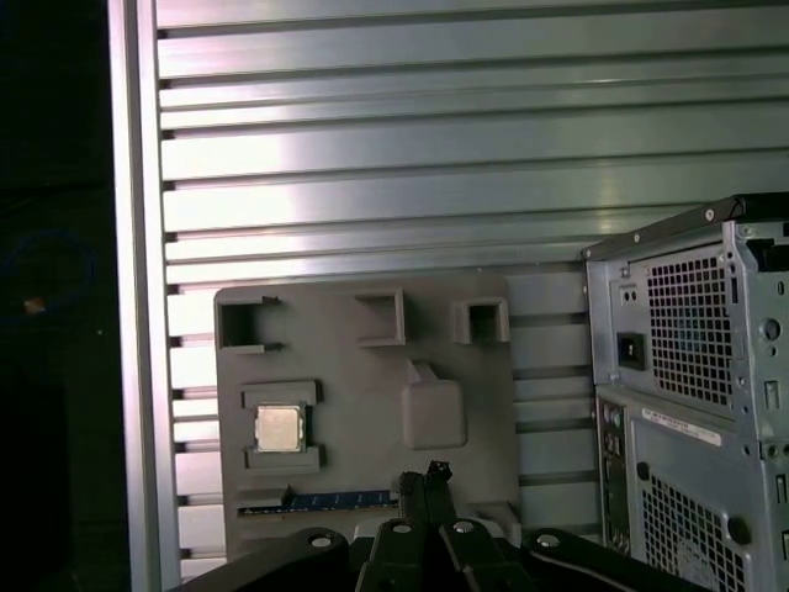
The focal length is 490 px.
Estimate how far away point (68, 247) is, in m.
1.233
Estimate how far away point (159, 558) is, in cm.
36.9
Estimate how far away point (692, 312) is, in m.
0.260
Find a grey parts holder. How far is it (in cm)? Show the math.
Position in the image: (343, 407)
Opposite edges: (220, 423), (512, 406)
Size in the image = sqrt((512 - 220)^2 + (423 - 406)^2) = 292 px
True size: about 21.7 cm
Depth = focal length * true size / size in the image = 490 * 21.7 / 292 = 36.4 cm
